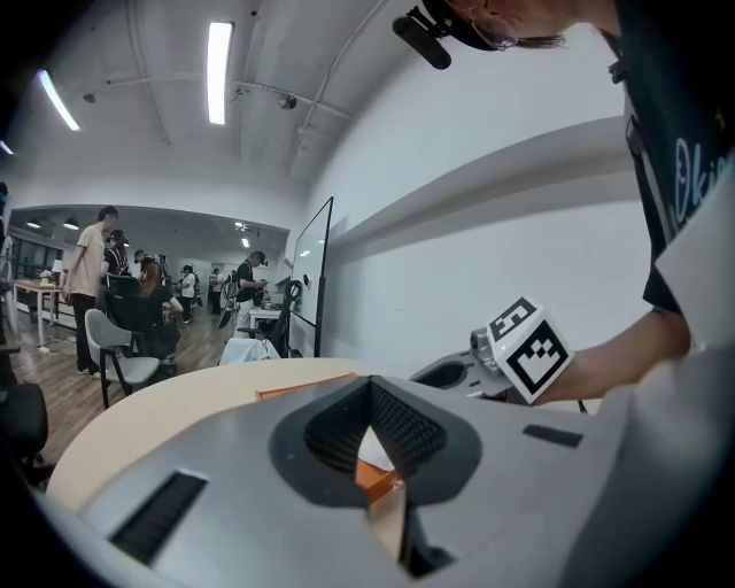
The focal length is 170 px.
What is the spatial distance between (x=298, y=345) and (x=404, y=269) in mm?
2548

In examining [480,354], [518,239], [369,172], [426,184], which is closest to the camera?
[480,354]

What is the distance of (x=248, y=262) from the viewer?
7.307 ft

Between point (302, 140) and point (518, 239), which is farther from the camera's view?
point (302, 140)

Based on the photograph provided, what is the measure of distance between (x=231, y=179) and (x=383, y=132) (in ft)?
9.565

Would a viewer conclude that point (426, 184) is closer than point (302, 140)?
Yes

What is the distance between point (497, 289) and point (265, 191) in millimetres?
3586

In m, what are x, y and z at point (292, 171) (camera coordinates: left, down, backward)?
(1.378, -2.218, -2.612)

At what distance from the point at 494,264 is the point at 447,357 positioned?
50.2 cm

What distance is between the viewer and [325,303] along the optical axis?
1846mm

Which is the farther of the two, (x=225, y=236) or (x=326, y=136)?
(x=225, y=236)

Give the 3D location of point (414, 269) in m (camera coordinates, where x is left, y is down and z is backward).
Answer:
(-0.232, -0.125, -0.861)

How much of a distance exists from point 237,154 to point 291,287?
3.041 metres

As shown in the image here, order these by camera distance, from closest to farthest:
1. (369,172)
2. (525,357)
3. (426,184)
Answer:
(525,357) < (426,184) < (369,172)

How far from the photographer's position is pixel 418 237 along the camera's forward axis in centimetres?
84.9

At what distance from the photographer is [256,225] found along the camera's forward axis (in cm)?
267.9

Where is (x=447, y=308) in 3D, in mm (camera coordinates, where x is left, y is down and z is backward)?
(-331, 61, -689)

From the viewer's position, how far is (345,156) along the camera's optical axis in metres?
1.489

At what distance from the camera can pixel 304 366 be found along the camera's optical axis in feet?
2.190

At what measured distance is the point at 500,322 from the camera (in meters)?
0.164

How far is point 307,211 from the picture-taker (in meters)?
2.623

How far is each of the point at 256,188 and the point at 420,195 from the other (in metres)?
3.192

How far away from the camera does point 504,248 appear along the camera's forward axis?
0.507 meters
